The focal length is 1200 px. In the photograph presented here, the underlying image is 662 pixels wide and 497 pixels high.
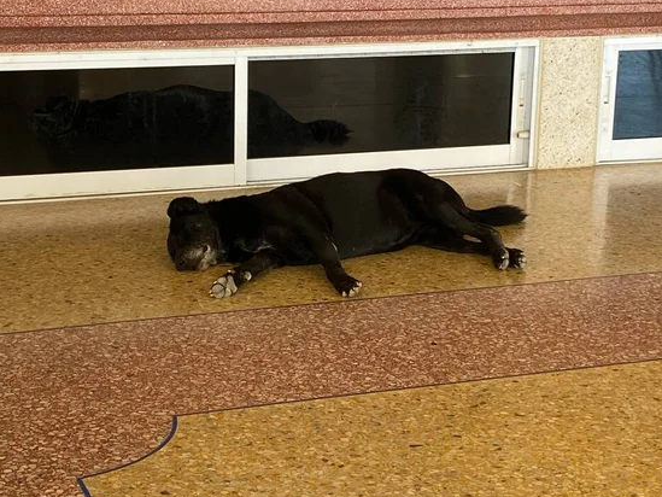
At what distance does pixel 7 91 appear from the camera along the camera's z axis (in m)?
4.40

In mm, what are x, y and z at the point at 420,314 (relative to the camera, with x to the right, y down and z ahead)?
(258, 190, 3452)

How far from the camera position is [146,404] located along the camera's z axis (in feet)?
9.32

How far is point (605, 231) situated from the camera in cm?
428

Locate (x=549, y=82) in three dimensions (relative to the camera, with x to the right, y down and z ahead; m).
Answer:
(0.92, -0.70, 5.01)

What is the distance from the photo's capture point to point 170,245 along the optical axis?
12.6 feet

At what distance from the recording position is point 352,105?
4832 mm

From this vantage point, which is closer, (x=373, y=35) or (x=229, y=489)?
(x=229, y=489)

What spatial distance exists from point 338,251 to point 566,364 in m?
1.00

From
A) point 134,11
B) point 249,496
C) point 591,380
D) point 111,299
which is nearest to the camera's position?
point 249,496

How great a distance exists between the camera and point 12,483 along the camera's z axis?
8.09 ft

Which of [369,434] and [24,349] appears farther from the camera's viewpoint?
[24,349]

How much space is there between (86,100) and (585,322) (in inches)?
83.2

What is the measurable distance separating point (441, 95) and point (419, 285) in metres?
1.46

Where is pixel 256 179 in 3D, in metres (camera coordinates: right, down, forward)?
(-0.30, -0.28, 4.76)

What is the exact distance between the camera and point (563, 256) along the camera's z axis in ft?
13.1

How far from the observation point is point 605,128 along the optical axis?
17.0ft

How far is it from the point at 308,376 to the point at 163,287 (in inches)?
32.2

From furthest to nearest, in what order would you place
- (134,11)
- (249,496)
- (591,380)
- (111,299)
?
(134,11) > (111,299) > (591,380) > (249,496)

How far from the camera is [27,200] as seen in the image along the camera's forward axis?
451cm

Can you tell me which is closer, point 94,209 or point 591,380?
point 591,380

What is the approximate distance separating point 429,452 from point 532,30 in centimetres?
273

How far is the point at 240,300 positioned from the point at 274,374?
0.57m
